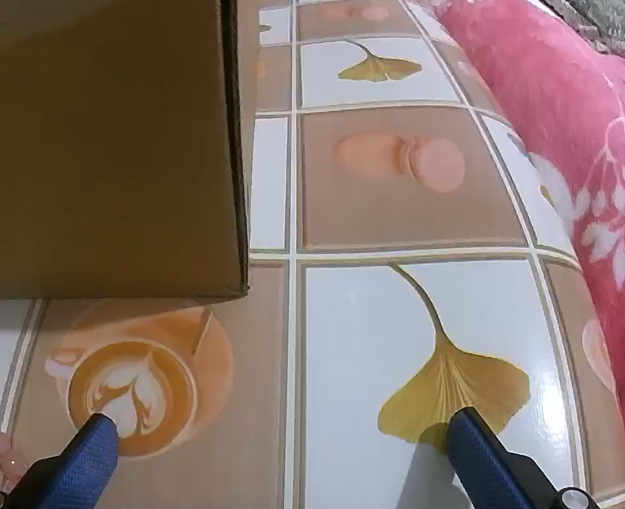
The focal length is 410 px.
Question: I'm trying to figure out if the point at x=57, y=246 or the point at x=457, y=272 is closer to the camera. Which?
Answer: point at x=57, y=246

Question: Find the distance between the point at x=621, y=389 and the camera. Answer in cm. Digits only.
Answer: 13.8

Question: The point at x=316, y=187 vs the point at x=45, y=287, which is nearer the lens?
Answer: point at x=45, y=287

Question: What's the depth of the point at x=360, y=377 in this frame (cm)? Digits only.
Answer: 12.0

